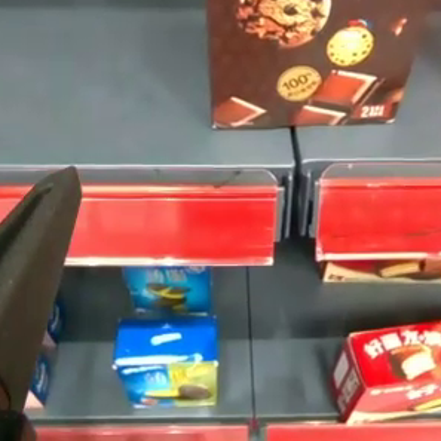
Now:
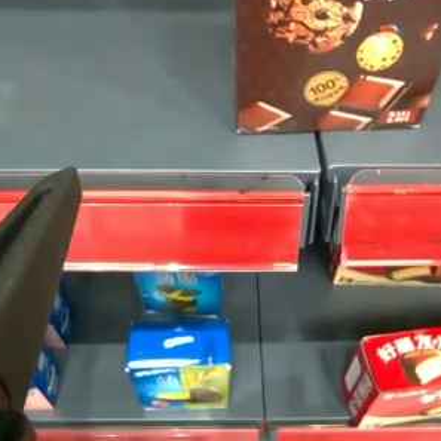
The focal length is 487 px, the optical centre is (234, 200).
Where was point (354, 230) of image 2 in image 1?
[327, 224]
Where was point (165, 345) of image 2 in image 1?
[153, 342]
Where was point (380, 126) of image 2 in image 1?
[355, 121]
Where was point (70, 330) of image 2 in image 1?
[59, 328]
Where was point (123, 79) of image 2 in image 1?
[102, 76]
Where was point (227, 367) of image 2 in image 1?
[215, 364]
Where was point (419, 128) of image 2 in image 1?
[394, 123]
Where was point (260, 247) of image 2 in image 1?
[237, 241]
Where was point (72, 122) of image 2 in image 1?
[49, 118]
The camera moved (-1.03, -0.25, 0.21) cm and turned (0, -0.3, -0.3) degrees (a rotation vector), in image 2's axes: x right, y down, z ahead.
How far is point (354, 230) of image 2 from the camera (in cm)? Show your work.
Match in image 1: (327, 224)
Lens distortion: small
Without the rotation = (327, 224) rotated by (0, 0.3, 0.3) degrees = (330, 225)
Shift in x = 330 - 354 = -24 px
Pixels from centre = 330 - 234 = 96 px
Depth = (focal length * move right - pixels from centre * move ahead) / shift = (487 * (-1.03) - 96 * 0.21) / (-24) = (-501.61 - 20.16) / (-24) = -521.77 / (-24) = 21.7 cm
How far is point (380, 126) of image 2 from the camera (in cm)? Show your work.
Match in image 1: (355, 121)
Lens distortion: small
Without the rotation = (355, 121) rotated by (0, 0.3, 0.3) degrees = (358, 122)
Shift in x = 358 - 380 = -22 px
Pixels from centre = 358 - 234 = 124 px
Depth = (focal length * move right - pixels from centre * move ahead) / shift = (487 * (-1.03) - 124 * 0.21) / (-22) = (-501.61 - 26.04) / (-22) = -527.65 / (-22) = 24.0 cm
